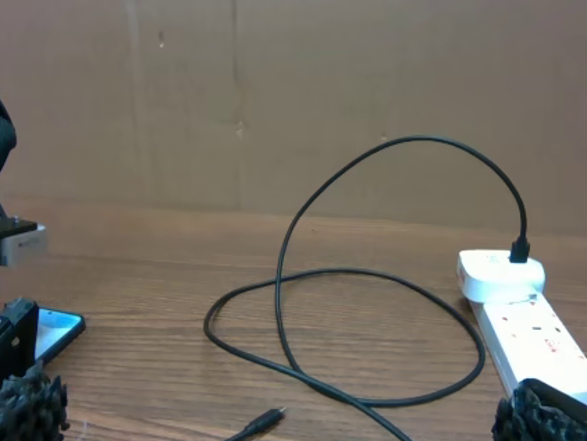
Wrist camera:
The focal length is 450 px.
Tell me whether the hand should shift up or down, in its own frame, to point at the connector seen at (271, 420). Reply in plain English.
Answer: For pointing at the connector seen at (271, 420), the required vertical shift in the gripper's frame is down.
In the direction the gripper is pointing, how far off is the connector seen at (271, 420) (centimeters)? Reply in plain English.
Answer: The forward distance from the fingertips along the gripper's axis to the connector seen at (271, 420) is 15.5 cm.
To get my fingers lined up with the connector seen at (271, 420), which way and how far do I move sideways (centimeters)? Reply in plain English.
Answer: Laterally, the connector seen at (271, 420) lies away from the gripper tips by 1.6 cm left.
